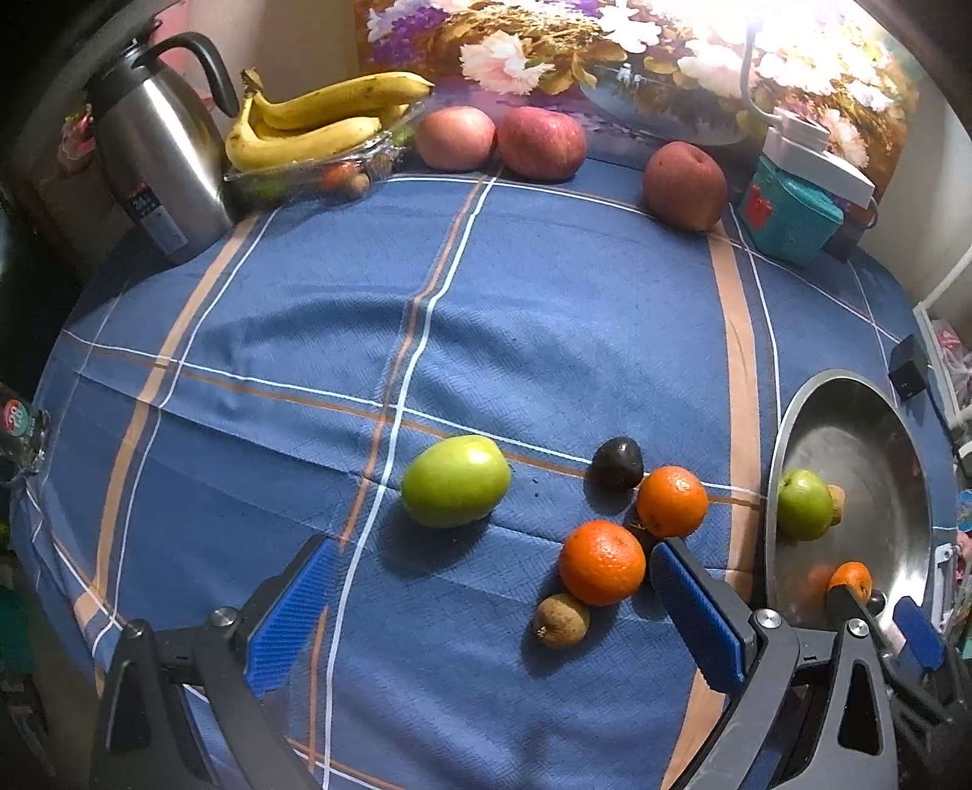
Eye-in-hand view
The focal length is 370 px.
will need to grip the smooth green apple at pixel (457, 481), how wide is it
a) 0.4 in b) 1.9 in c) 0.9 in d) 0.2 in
b)

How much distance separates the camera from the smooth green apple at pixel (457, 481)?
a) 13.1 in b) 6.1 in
b)

